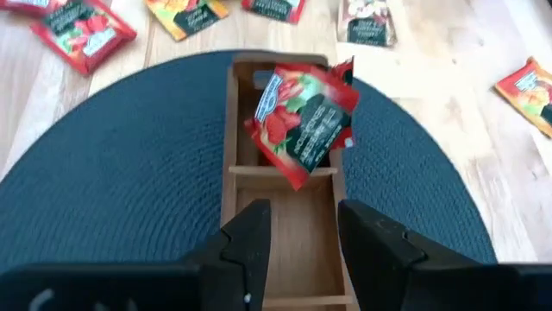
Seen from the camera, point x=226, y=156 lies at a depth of 185 mm.
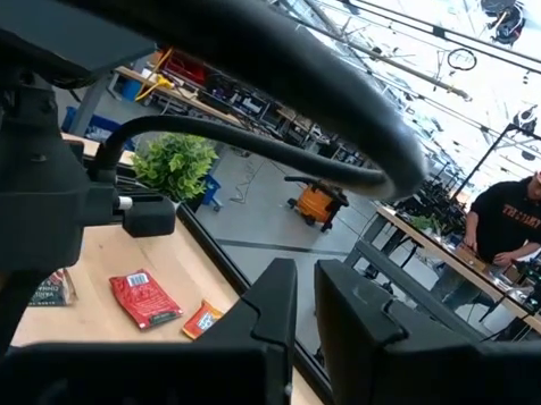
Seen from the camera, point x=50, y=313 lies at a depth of 331 mm.
